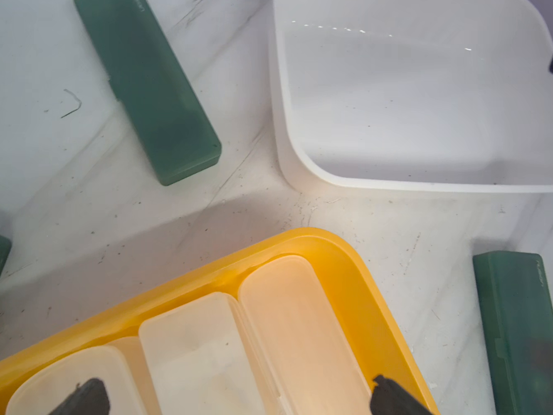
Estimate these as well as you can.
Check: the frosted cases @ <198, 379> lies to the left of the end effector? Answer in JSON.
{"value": true}
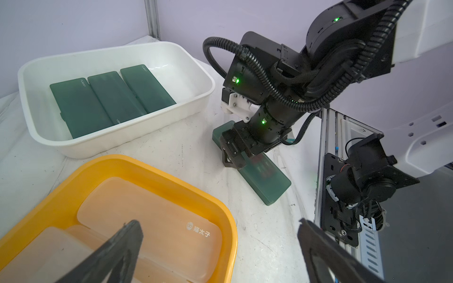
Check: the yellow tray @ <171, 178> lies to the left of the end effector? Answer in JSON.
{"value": true}
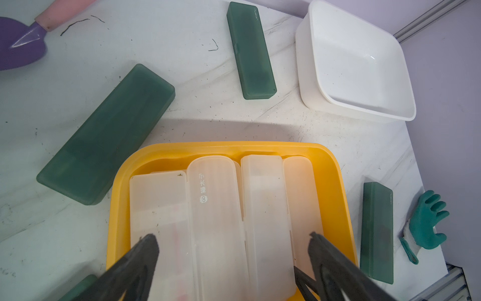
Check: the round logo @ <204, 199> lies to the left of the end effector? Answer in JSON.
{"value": true}
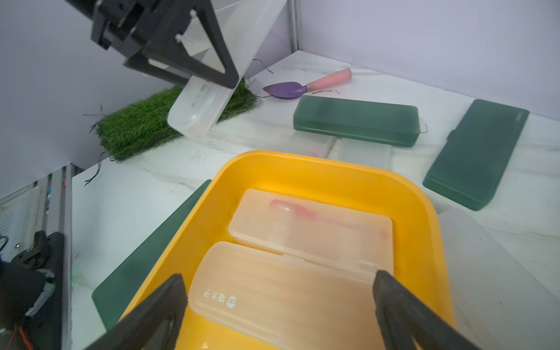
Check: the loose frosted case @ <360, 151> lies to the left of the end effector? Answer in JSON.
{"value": false}
